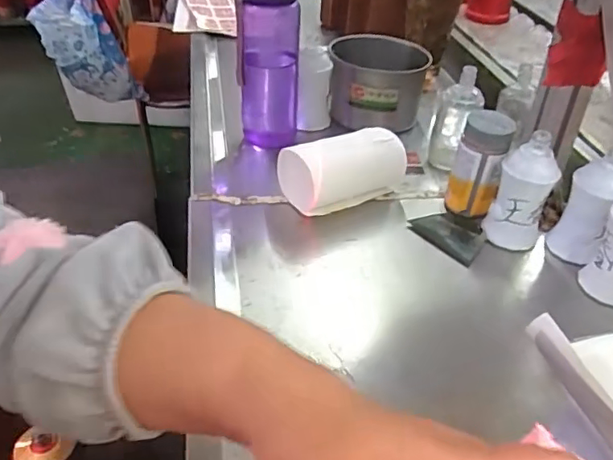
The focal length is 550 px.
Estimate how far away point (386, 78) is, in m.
0.733
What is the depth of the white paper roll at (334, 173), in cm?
62.0
